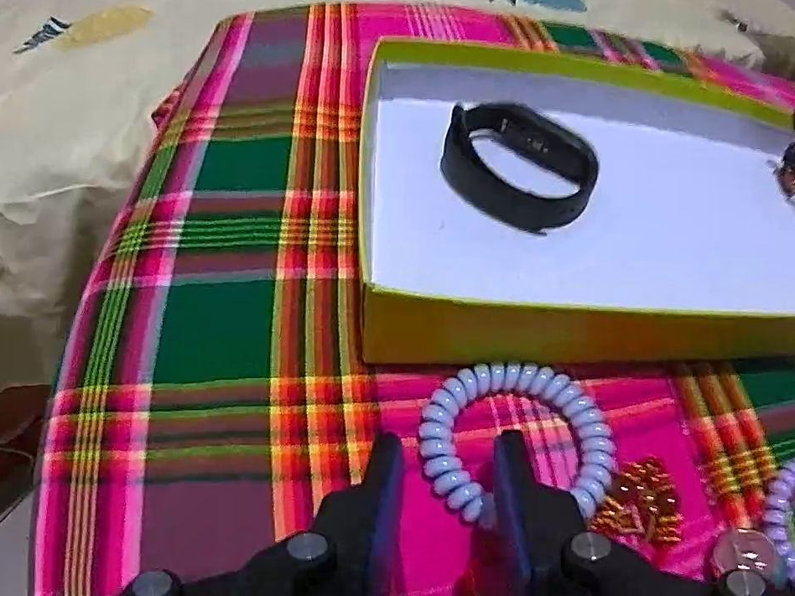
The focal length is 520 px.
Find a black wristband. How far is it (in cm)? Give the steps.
Location: (534, 137)
Edges: (447, 131), (587, 201)
Apparent span = √((587 − 447)² + (201 − 131)²) = 157 px
Real span ≈ 6.1 cm
Distance from the camera = focal length × real span / apparent span = 520 × 6.1 / 157 = 20.2 cm
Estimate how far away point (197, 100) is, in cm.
21.5
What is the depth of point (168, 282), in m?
0.154
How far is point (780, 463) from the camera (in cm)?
14.6
